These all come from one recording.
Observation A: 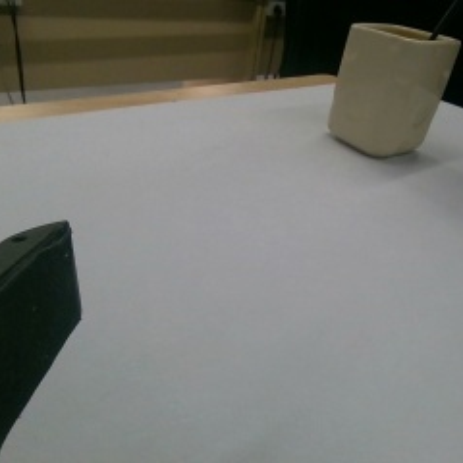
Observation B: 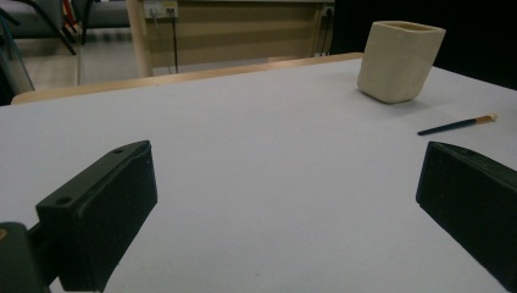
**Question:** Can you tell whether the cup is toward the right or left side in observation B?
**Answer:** right

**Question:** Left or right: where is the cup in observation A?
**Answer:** right

